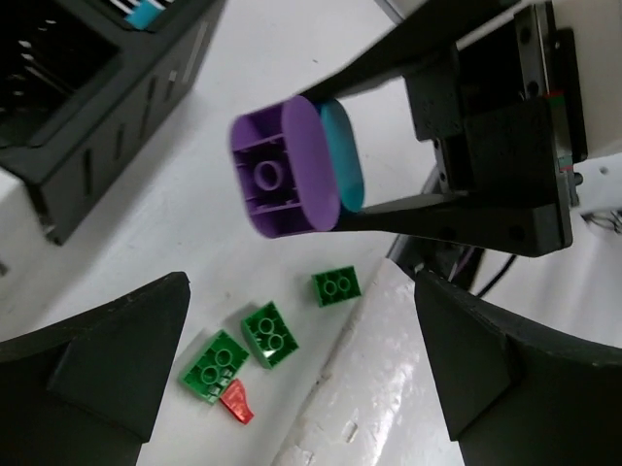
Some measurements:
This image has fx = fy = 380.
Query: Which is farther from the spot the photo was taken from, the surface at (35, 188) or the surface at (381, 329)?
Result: surface at (381, 329)
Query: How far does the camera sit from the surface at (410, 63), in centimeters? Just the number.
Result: 17.0
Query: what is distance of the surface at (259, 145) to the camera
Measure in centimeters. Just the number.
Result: 16.8
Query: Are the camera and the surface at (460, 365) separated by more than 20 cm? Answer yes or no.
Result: no
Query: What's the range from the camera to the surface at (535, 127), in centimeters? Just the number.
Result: 14.6
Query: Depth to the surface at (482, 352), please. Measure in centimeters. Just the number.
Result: 9.0
